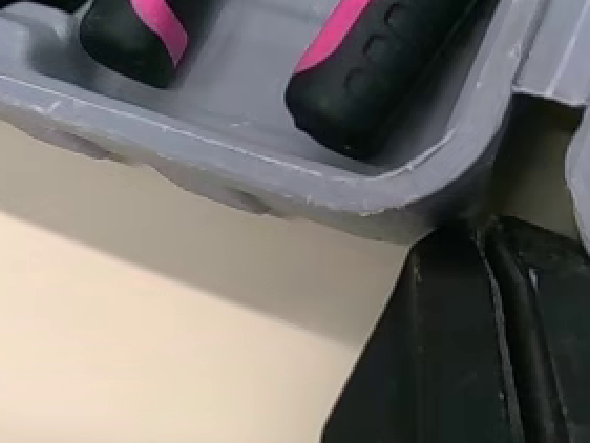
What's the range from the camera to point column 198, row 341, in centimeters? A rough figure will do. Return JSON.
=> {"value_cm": 10}
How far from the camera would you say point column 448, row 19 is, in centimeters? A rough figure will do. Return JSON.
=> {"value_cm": 10}
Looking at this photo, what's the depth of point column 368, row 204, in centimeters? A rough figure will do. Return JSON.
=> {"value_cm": 8}
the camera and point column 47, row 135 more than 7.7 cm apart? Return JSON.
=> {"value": true}
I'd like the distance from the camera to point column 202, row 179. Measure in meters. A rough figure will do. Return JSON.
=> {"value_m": 0.10}
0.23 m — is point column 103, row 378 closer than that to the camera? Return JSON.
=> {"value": true}
